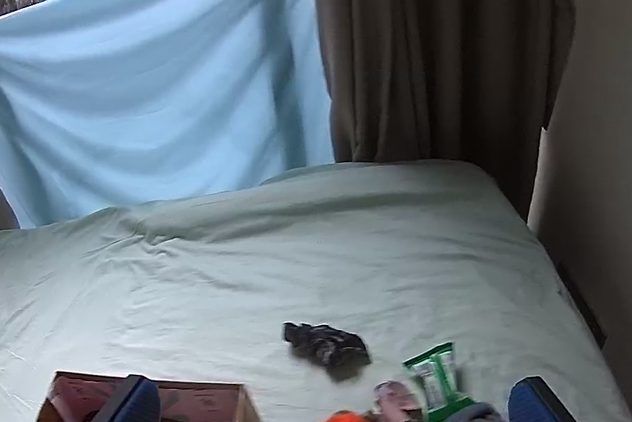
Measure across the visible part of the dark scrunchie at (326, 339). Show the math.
True size ≈ 13.3 cm
Edge pixels: (283, 332), (369, 360)
Apparent size = √((369 - 283)² + (360 - 332)²) = 90 px
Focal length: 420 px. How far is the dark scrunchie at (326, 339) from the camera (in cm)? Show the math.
Depth = focal length · true size / apparent size = 420 · 13.3 / 90 = 62.1 cm
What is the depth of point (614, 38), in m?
0.573
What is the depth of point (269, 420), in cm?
53.4
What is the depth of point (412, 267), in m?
0.711
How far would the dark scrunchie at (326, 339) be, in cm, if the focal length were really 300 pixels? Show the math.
Depth = focal length · true size / apparent size = 300 · 13.3 / 90 = 44.3 cm
